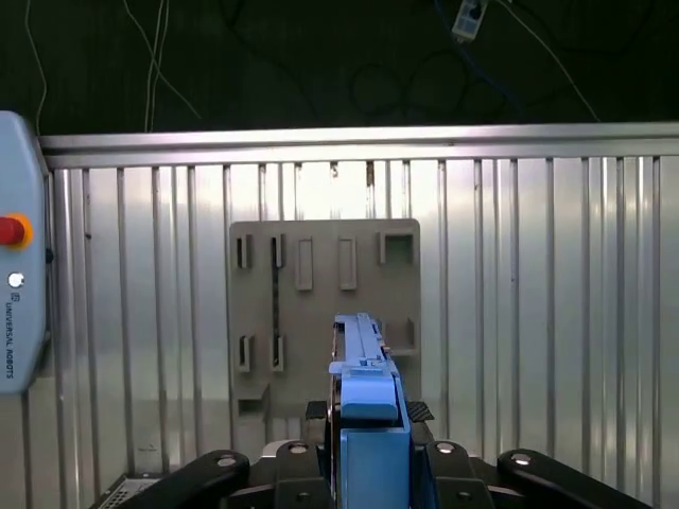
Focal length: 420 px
Q1. I'd like the distance from the camera to the spot at pixel <224, 53>. Give it in cm. Just the number.
A1. 130.0

Q2. Please tell me whether the spot at pixel <281, 38> or the spot at pixel <222, 457> is farther from the camera.
A2. spot at pixel <281, 38>

Q3. Camera-wise, the spot at pixel <22, 90> or the spot at pixel <558, 390>, which is closer?
A3. spot at pixel <558, 390>

